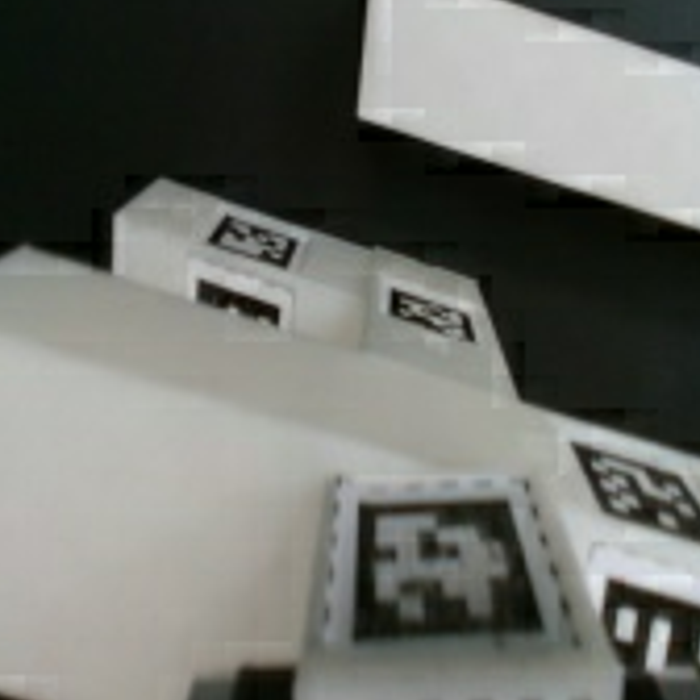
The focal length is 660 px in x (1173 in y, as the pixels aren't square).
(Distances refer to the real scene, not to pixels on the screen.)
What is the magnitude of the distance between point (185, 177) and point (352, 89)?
0.161ft

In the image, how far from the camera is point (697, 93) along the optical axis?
5.85 inches

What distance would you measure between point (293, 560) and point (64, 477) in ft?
0.111

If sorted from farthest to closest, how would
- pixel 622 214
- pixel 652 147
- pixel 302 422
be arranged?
pixel 622 214 → pixel 652 147 → pixel 302 422

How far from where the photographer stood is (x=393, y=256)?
0.186 m

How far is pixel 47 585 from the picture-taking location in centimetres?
10.1

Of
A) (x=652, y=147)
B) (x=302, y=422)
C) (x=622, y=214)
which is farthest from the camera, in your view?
(x=622, y=214)

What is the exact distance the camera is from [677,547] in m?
0.089

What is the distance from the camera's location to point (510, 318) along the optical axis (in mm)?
188

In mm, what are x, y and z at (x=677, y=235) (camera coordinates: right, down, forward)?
(93, -18, 182)

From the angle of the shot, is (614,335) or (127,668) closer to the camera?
(127,668)

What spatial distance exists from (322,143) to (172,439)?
0.322ft

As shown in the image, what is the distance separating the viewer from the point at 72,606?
0.101m

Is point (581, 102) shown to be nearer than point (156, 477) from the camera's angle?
No

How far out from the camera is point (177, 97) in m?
0.187

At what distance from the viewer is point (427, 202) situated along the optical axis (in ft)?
0.608

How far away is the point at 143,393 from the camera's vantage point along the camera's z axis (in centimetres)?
9.7

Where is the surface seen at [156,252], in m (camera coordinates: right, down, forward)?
(-0.047, -0.014, 0.166)

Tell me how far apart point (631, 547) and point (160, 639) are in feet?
0.224

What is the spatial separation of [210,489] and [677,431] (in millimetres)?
149

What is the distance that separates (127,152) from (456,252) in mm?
93

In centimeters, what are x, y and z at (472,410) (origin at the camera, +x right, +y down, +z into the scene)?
(1.9, 0.5, 10.1)

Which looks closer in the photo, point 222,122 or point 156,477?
point 156,477
